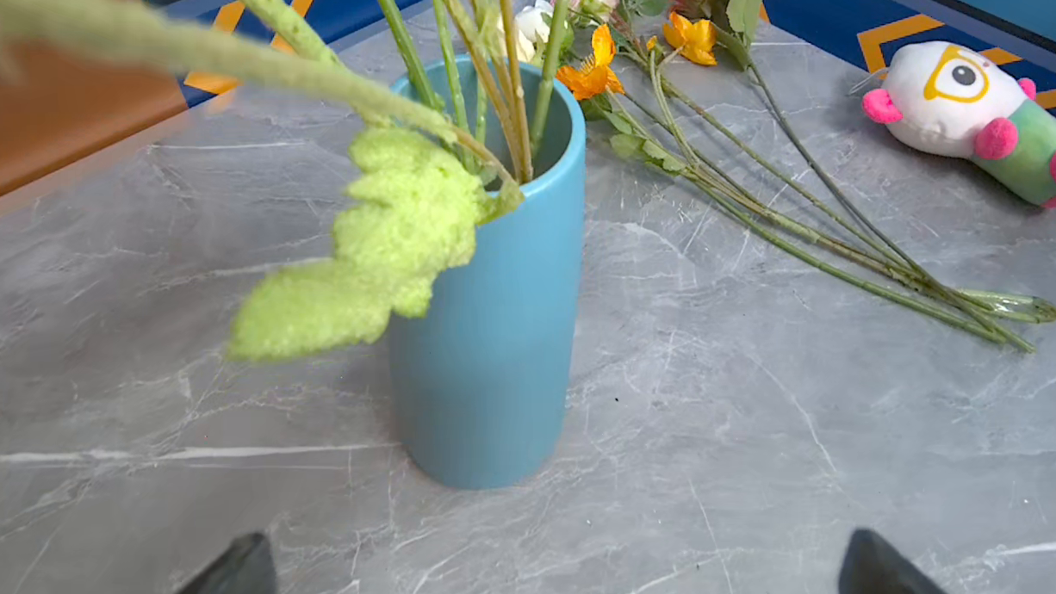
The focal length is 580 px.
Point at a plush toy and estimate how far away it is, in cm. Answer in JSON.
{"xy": [952, 106], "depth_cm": 51.4}
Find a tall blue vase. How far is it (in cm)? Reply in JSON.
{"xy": [481, 361], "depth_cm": 23.6}
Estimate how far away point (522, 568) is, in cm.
30.9
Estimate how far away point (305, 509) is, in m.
0.314
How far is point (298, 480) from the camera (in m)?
0.322
